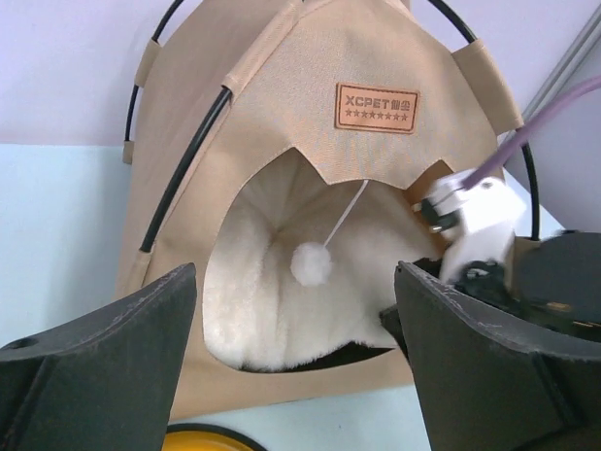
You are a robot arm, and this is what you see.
### What's the distance to the brown label at (377, 108) from the camera position? No need to be exact. Tell me briefly.
Close to 0.26m.

### How much more remote from the camera is the cream fluffy pillow at (263, 303) than pixel (208, 178)? No need to be exact. Answer in a sentence.
I'd say 0.14m.

### In terms of distance to the camera, which is greater: pixel (220, 218) or the white pom-pom at (312, 264)? Answer in a sentence.
The more distant is the white pom-pom at (312, 264).

### How far away from the viewer does pixel (472, 434) sit? No need to be exact. Tell me briefly.
About 0.09m from the camera.

### 0.33m: is pixel (577, 234) farther than that from the camera? Return a boolean.
False

### Let me check the distance from the white pom-pom at (312, 264) to the cream fluffy pillow at (263, 303). No need to be exact. Tell me briefly.
About 0.06m apart.

### closer to camera: pixel (10, 287) or pixel (531, 99)? Answer in a sentence.
It looks like pixel (10, 287) is nearer.

